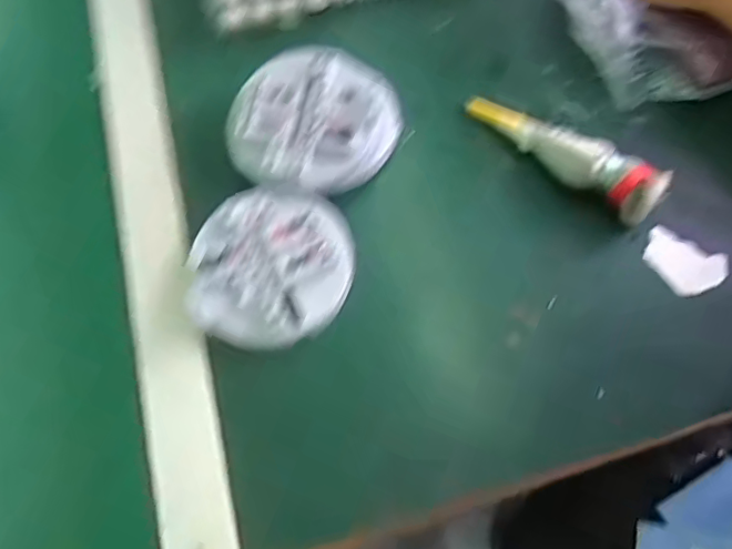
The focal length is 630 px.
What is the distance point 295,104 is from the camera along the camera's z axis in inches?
16.79

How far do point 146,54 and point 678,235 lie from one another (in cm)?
42.7

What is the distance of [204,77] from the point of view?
489mm

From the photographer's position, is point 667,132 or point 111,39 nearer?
point 667,132

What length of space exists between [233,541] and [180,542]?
29mm

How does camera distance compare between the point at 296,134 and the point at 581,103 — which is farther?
the point at 581,103

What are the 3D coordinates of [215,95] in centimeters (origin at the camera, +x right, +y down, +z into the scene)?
(-11.6, -13.8, 48.1)

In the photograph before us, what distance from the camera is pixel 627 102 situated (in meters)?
0.46

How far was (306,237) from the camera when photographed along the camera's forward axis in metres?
0.41

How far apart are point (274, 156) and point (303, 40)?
14.5 centimetres

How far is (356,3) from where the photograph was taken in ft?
1.62

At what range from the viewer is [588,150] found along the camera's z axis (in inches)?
16.61

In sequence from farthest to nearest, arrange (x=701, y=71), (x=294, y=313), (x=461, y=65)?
1. (x=461, y=65)
2. (x=701, y=71)
3. (x=294, y=313)

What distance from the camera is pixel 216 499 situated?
14.69 inches

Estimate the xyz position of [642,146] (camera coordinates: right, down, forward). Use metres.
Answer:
(0.211, -0.098, 0.468)

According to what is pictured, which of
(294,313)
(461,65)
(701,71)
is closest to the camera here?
(294,313)

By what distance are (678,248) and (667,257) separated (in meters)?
0.01

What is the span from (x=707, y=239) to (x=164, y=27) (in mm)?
448

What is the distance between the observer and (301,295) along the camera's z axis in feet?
1.31

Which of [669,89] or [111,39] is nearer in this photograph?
[669,89]

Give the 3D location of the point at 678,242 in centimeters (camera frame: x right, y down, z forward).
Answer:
(21.5, -2.3, 42.7)

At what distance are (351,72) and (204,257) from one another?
16.5cm

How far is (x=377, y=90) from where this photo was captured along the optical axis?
446 millimetres
